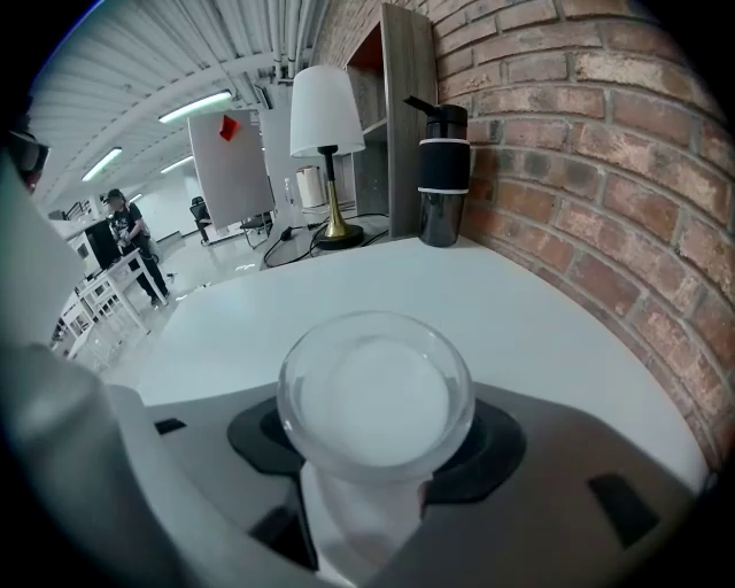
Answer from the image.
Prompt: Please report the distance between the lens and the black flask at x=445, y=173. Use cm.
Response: 24.2cm

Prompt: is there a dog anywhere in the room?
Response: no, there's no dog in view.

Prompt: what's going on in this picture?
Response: a gripper is holding a clear round dish with something white in it over a white surface, with a brick wall, a lamp and a person in the room beyond.

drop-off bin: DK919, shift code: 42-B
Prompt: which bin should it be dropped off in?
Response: it should go in bin DK919.

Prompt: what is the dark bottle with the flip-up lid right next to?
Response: it's next to the brick wall, on the white surface.

